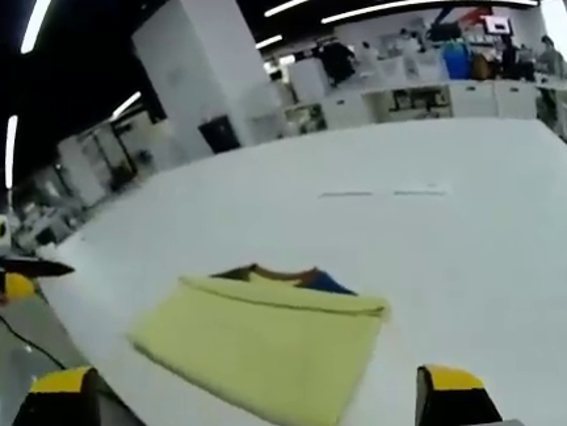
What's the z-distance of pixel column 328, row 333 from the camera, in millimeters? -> 306
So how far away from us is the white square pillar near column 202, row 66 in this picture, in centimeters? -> 272.2
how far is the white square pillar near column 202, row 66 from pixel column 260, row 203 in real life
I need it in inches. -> 106.2
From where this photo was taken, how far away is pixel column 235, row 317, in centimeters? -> 38.1
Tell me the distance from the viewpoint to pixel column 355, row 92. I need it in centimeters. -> 224.4
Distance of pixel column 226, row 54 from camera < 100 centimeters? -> no
